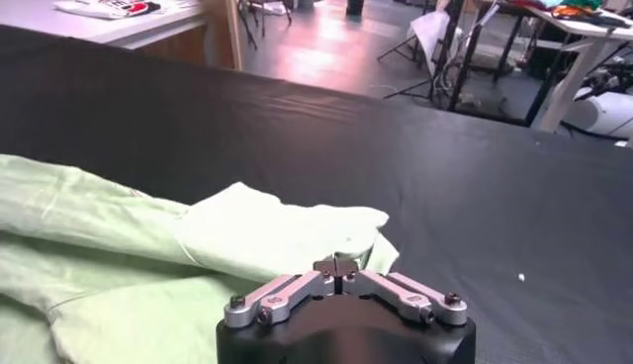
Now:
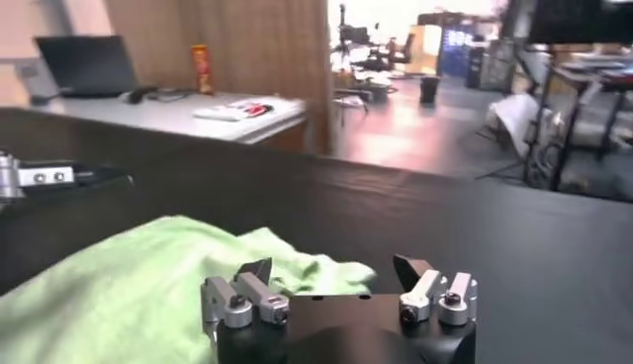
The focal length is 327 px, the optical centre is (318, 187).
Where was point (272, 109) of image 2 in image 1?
[158, 8]
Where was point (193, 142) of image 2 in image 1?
[51, 42]
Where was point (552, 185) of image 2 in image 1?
[451, 104]
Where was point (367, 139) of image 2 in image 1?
[289, 53]
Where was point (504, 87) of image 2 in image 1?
[424, 3]
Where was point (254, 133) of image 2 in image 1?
[136, 36]
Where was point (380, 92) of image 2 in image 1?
[306, 0]
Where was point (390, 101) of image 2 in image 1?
[316, 10]
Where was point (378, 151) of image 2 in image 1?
[299, 66]
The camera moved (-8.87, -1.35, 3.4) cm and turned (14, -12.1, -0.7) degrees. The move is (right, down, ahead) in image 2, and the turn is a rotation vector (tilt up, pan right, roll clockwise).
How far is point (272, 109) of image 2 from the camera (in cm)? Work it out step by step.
In image 1: (158, 8)
Lens distortion: small
Corrected for the turn = (158, 8) rotated by (-14, 12.1, 0.7) degrees = (248, 109)
Disparity in x = 248 − 272 = -24 px
Pixels from centre = 248 − 318 = -70 px
Depth = (focal length × move right − pixels from centre × move ahead) / disparity = (327 × (-8.87) − (-70) × 3.4) / (-24) = (-2900.49 − (-238)) / (-24) = -2662.49 / (-24) = 110.9 cm
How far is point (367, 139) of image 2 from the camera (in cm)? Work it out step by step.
In image 1: (289, 53)
Lens distortion: small
Corrected for the turn = (289, 53) rotated by (-14, 12.1, 0.7) degrees = (359, 139)
Disparity in x = 359 − 367 = -8 px, too small to triangulate
Estimated depth ≈ 348.1 cm
